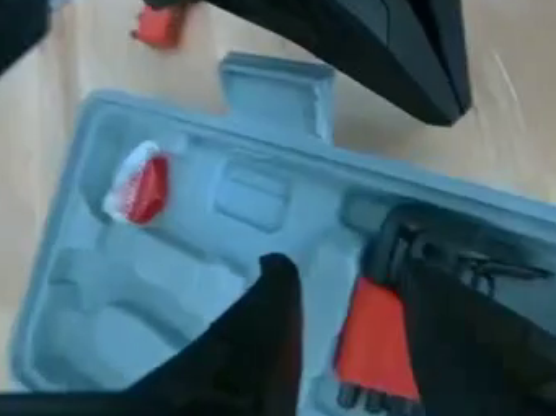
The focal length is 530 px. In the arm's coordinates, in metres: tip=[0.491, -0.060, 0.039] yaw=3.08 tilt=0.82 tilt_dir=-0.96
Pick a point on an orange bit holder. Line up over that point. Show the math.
Orange bit holder: at (377, 340)
Where the gripper would land: (439, 296)
Error right in the picture ≈ -0.011 m
Error up in the picture ≈ -0.012 m
Picture right, in the arm's axes = (cos(yaw), sin(yaw)) = (cos(3.08), sin(3.08)) = (-0.998, 0.062)
Picture up, in the arm's axes = (-sin(yaw), cos(yaw)) = (-0.062, -0.998)
Move = error right × picture right + error up × picture up = -0.011 × (-0.998, 0.062) + (-0.012) × (-0.062, -0.998) = (0.012, 0.011) m
New position = tip + move = (0.491, -0.060) + (0.012, 0.011) = (0.503, -0.049) m
Distance to move = √(0.012² + 0.011²) = 0.016 m
Lined up to begin with (within 0.02 m)? 0.016 < 0.02, so yes
